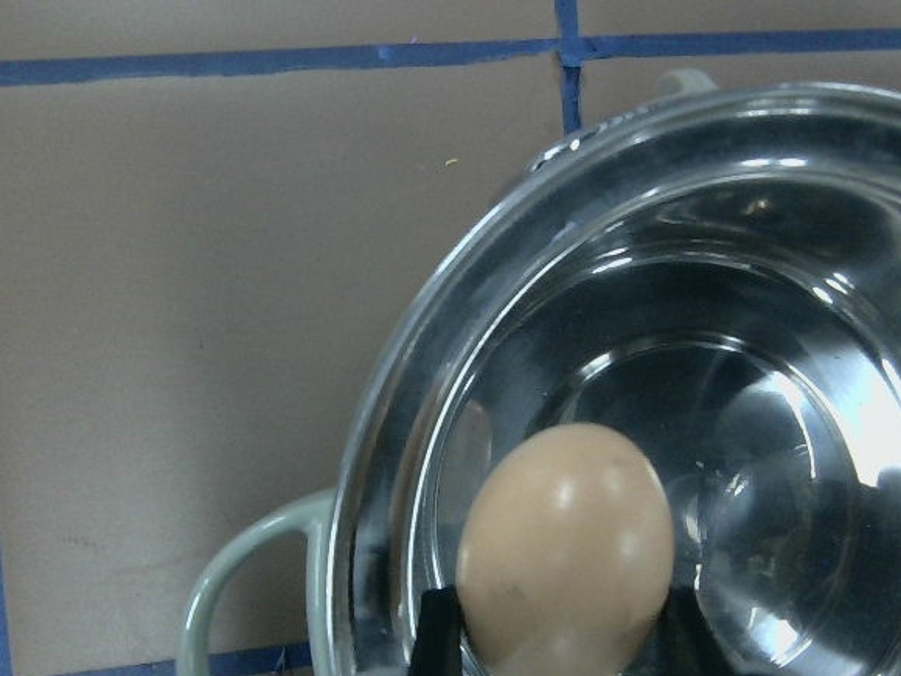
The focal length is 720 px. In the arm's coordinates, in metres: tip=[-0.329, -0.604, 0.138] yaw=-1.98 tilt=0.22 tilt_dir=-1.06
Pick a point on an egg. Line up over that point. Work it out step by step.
Egg: pixel (566, 563)
Where the gripper would land: (557, 634)
Error right in the picture ≈ -0.002 m
Error up in the picture ≈ 0.019 m
Picture right, in the arm's axes = (cos(yaw), sin(yaw)) = (cos(-1.98), sin(-1.98)) = (-0.398, -0.917)
Picture up, in the arm's axes = (-sin(yaw), cos(yaw)) = (0.917, -0.398)
Move = error right · picture right + error up · picture up = -0.002 · (-0.398, -0.917) + 0.019 · (0.917, -0.398) = (0.018, -0.006) m
New position = tip + move = (-0.329, -0.604) + (0.018, -0.006) = (-0.311, -0.610) m
Length of the move = √(0.018² + (-0.006)²) = 0.019 m
Lined up before the move (within 0.02 m)? 0.019 < 0.02, so yes
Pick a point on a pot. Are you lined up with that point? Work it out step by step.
Pot: pixel (872, 280)
Where the gripper would land: (557, 634)
Error right in the picture ≈ 0.121 m
Error up in the picture ≈ 0.092 m
Picture right, in the arm's axes = (cos(yaw), sin(yaw)) = (cos(-1.98), sin(-1.98)) = (-0.398, -0.917)
Picture up, in the arm's axes = (-sin(yaw), cos(yaw)) = (0.917, -0.398)
Move = error right · picture right + error up · picture up = 0.121 · (-0.398, -0.917) + 0.092 · (0.917, -0.398) = (0.036, -0.148) m
New position = tip + move = (-0.329, -0.604) + (0.036, -0.148) = (-0.293, -0.752) m
Length of the move = √(0.036² + (-0.148)²) = 0.152 m
Lined up (within 0.02 m)? 0.152 ≥ 0.02, so no
